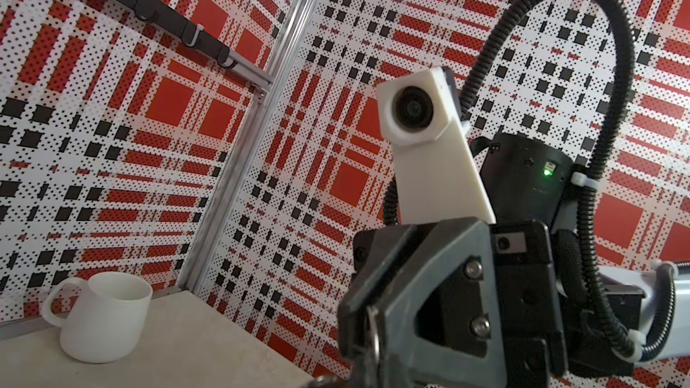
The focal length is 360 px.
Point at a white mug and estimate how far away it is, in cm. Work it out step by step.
Pixel: (100, 319)
Endpoints: (42, 317), (146, 317)
Apparent size = 146 - 42 = 104 px
Actual size ≈ 13.9 cm
Distance = focal length × actual size / apparent size = 360 × 13.9 / 104 = 48.1 cm
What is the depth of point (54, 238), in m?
0.55
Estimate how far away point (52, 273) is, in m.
0.57
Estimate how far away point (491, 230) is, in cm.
18.2
